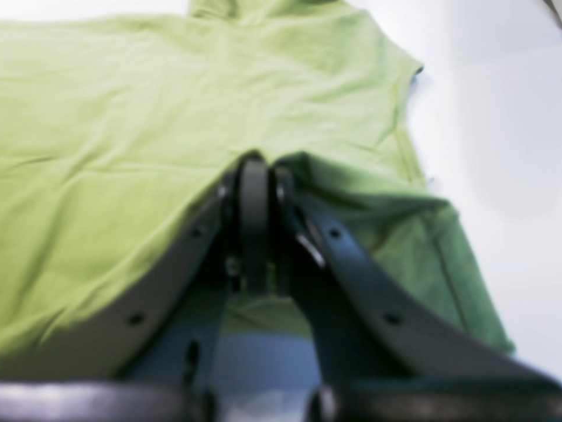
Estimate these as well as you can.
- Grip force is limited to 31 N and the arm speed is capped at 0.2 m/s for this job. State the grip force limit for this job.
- The grip force limit is 31 N.
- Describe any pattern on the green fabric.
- The fabric is a plain light green with no printed pattern, just some creases and seam-like lines.
- Pick the nearer of the cloth at (68,146) and the spot at pixel (299,56).
- the cloth at (68,146)
- what is distance of the spot at pixel (253,98) to the camera
A rough figure will do.
- 0.26 m
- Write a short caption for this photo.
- Gripper pinching green fabric
- The spot at pixel (465,76) is less than 0.1 m from camera, true?
- nope
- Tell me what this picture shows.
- A dark, blurry gripper is pinching a light green piece of fabric that lies on a white surface.
